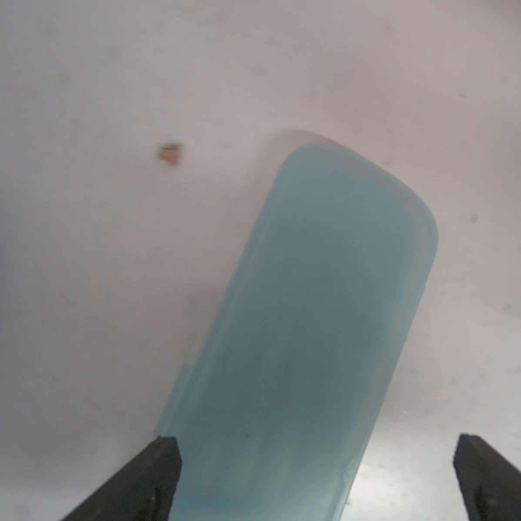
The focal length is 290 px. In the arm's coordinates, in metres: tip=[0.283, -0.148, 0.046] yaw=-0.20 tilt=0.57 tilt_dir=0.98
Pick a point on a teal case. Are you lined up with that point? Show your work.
Teal case: pixel (274, 406)
Spot straight below the gripper: (287, 409)
Offset right in the image ≈ -0.005 m
Offset up in the image ≈ 0.002 m
Image right, in the arm's axes = (cos(yaw), sin(yaw)) = (cos(-0.20), sin(-0.20)) = (0.980, -0.199)
Image up, in the arm's axes = (-sin(yaw), cos(yaw)) = (0.199, 0.980)
Move = offset right · image right + offset up · image up = -0.005 · (0.980, -0.199) + 0.002 · (0.199, 0.980) = (-0.005, 0.003) m
Goal = tip + move = (0.283, -0.148) + (-0.005, 0.003) = (0.278, -0.145) m
Distance to move = √((-0.005)² + 0.003²) = 0.006 m
Lined up (within 0.02 m)? 0.006 < 0.02, so yes
